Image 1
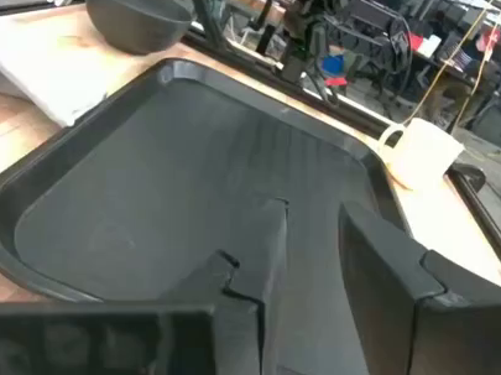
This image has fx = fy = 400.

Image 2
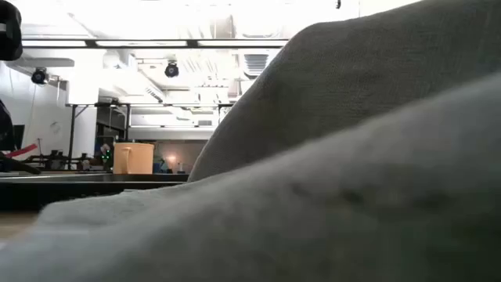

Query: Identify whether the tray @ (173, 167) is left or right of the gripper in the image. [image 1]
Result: It's left for the tray @ (173, 167).
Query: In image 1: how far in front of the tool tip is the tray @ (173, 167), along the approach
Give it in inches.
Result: 10 inches along the approach axis.
